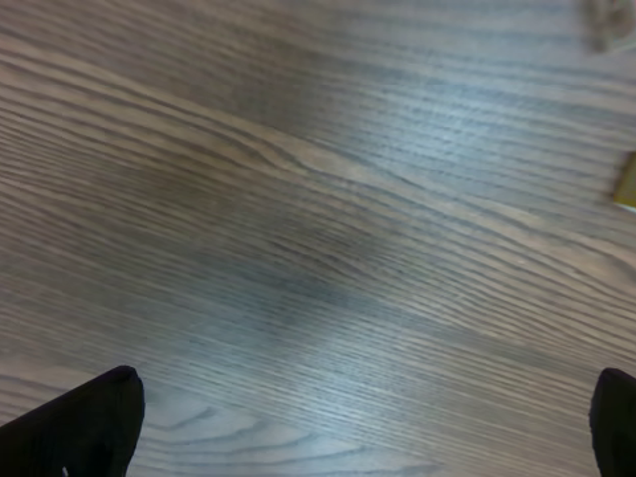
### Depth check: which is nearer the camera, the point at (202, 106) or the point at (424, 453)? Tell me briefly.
Should be the point at (202, 106).

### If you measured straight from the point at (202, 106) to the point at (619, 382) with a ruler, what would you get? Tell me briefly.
Roughly 20.1 centimetres.

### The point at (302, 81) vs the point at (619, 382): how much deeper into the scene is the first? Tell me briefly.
Around 13.1 centimetres deeper.

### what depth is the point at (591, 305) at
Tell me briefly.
Somewhere near 23.2 centimetres.

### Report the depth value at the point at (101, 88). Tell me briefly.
21.5 centimetres or so.

